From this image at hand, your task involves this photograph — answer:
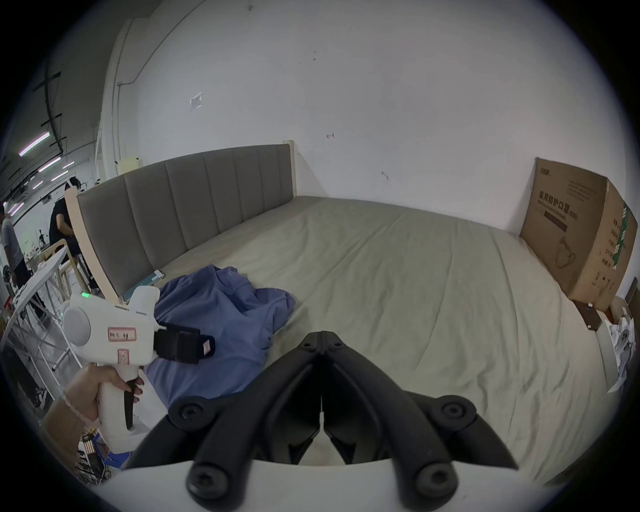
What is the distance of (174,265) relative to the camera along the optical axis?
1.736 feet

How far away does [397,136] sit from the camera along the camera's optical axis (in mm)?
829

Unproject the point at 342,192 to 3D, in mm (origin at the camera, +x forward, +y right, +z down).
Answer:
(1128, 142, -397)

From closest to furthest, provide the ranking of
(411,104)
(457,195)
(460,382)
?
1. (460,382)
2. (411,104)
3. (457,195)

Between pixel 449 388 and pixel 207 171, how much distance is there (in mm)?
934

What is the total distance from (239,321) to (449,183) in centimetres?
111.7

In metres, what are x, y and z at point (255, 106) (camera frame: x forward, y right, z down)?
(1.033, -0.462, -1.082)

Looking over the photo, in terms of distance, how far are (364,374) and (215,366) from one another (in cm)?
29.4

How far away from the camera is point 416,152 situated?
82.9 centimetres

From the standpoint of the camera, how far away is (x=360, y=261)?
51.9 cm

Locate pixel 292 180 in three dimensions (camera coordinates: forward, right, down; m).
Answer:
(1.157, -0.178, -0.492)

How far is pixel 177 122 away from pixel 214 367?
2.515 metres

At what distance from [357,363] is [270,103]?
4.816ft

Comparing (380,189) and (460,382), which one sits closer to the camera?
(460,382)

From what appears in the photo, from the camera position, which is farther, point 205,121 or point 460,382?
point 205,121

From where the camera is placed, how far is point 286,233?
0.690 meters

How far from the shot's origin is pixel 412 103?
2.286 ft

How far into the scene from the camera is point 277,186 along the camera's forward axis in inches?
40.61

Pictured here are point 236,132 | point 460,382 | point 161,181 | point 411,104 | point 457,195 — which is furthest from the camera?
point 236,132

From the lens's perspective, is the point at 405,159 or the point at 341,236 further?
the point at 405,159

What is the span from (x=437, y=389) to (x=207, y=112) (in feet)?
7.162

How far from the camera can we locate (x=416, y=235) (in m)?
0.655

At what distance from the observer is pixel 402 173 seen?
92.1 centimetres
